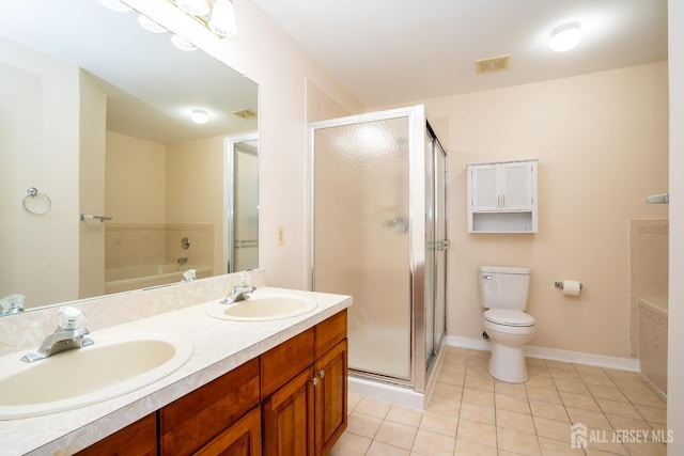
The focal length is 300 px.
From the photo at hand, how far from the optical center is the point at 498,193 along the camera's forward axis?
261 cm

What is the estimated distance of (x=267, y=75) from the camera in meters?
1.84

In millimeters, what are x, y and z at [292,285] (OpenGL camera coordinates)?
(-345, -401, -2084)

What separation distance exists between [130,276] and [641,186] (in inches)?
136

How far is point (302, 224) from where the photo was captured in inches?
87.4

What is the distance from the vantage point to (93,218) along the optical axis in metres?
1.05

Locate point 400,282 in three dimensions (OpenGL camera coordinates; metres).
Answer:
(0.39, -0.37, -2.02)

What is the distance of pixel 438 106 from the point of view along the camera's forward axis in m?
2.96

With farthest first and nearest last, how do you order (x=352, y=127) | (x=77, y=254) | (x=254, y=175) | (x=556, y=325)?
(x=556, y=325)
(x=352, y=127)
(x=254, y=175)
(x=77, y=254)

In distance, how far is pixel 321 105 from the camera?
2.40 metres

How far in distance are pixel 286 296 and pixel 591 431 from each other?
1.88 metres

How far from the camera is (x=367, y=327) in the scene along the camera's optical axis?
2.14 metres

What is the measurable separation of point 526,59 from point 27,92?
2.86 metres

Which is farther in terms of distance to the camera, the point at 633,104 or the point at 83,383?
the point at 633,104

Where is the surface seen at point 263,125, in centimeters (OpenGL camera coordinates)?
(-47, 62, -181)

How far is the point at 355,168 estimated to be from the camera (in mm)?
2148

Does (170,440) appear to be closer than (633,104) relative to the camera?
Yes

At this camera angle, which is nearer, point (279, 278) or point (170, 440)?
point (170, 440)

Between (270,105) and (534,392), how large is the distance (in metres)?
2.64

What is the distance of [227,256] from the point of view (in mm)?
1589

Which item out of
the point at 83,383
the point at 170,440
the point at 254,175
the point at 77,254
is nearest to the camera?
the point at 170,440

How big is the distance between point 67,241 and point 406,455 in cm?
175

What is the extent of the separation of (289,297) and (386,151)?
3.84 feet
